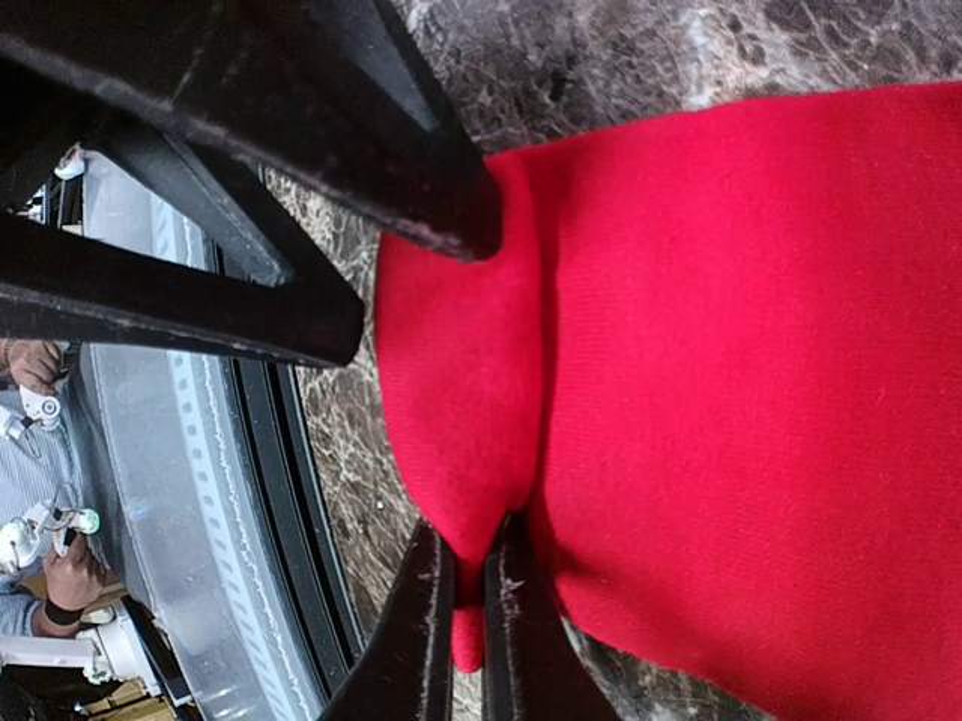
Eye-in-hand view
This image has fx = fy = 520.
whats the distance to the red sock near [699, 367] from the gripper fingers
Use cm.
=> 4.6
